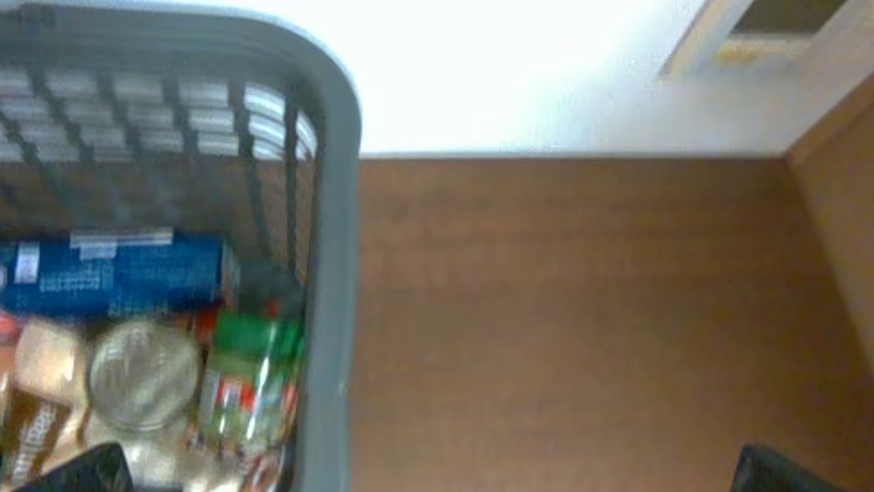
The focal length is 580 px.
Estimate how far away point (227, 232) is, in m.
0.475
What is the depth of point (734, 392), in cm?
55.7
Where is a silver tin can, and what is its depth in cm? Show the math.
Position in the image: (148, 361)
Edges: (129, 429), (157, 323)
Size in the image = √((157 − 129)² + (429 − 323)²) = 110 px
Physical size ≈ 7.3 cm
Depth = focal length × physical size ÷ size in the image = 580 × 7.3 ÷ 110 = 38.5 cm
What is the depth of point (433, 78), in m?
0.512
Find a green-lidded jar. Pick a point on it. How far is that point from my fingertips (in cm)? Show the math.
Where the fingertips would meet: at (435, 474), depth ≈ 9.5 cm
Green-lidded jar: at (248, 406), depth ≈ 39.6 cm
Forward = object depth − fingertip depth = 39.6 − 9.5 = 30.1 cm
Right of the fingertips ≈ -12.8 cm
Down from the fingertips ≈ 6.5 cm
Distance = √(forward² + right² + down²) = √(30.1² + (-12.8)² + 6.5²) = 33.3 cm
